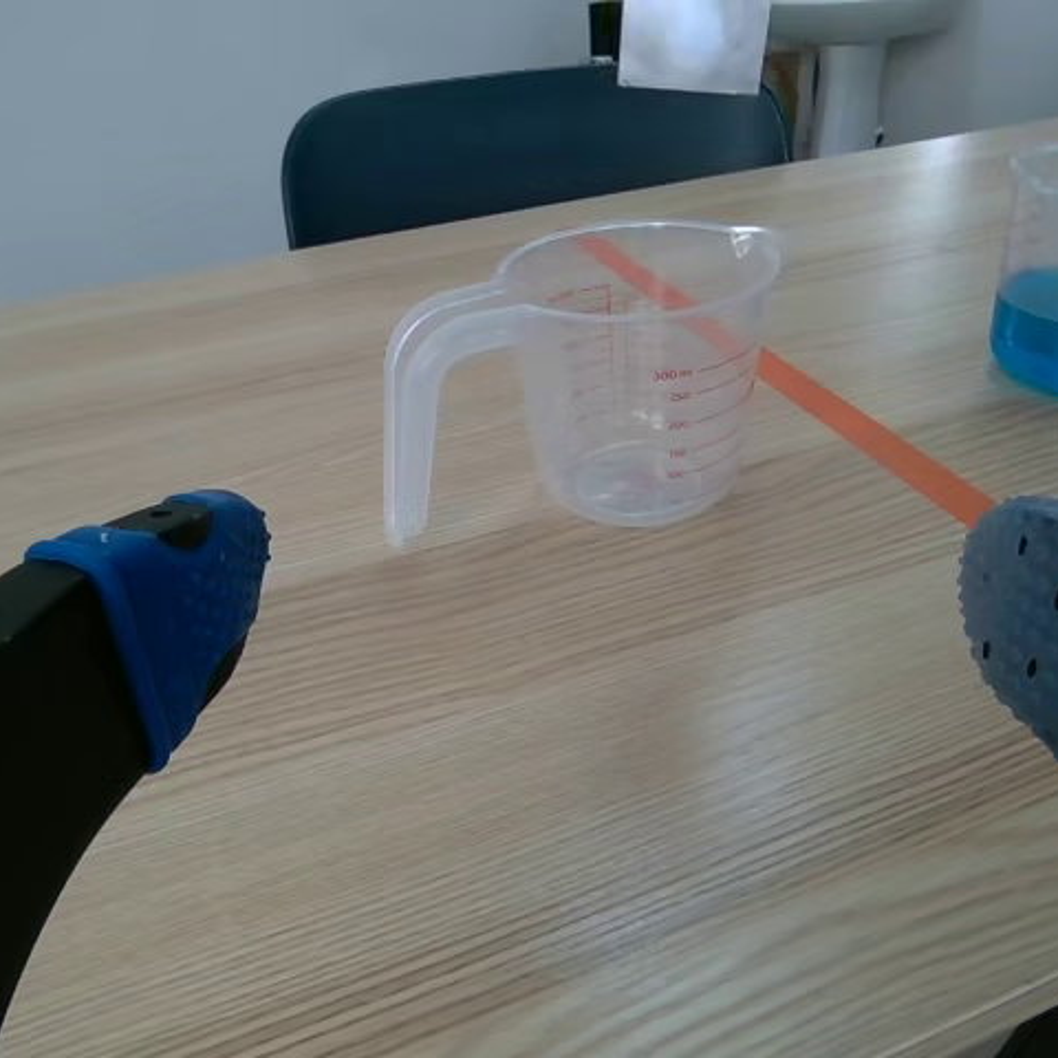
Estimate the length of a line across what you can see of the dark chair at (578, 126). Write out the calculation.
Physical size ~ 42.8 cm
Edge pixels: (283, 178), (772, 93)
Size in the image = sqrt((772 - 283)**2 + (178 - 93)**2) = 496 px
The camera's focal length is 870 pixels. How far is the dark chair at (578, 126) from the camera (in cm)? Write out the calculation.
Depth = focal length * physical size / size in the image = 870 * 42.8 / 496 = 75.1 cm
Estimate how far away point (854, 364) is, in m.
0.415
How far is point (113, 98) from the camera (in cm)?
106.3
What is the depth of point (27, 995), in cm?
19.1
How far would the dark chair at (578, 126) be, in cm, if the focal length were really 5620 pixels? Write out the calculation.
Depth = focal length * physical size / size in the image = 5620 * 42.8 / 496 = 485.0 cm
